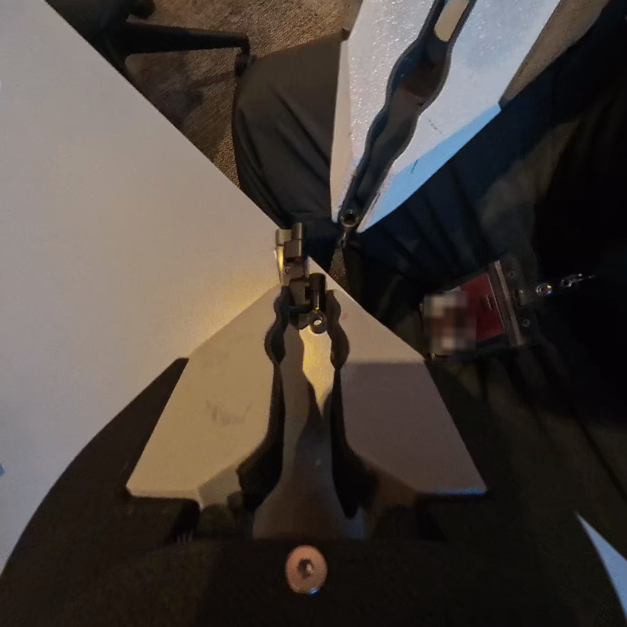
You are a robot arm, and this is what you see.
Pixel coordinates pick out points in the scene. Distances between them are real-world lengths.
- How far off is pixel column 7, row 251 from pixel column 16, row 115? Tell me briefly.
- It's about 0.075 m.
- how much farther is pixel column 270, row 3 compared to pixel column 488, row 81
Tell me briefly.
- It's 0.952 m deeper.
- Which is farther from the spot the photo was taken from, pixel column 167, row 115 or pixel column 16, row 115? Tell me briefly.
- That would be pixel column 167, row 115.
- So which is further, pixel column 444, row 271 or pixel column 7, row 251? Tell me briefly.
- I'd go with pixel column 444, row 271.
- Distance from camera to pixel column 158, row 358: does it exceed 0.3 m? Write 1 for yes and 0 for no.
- 0
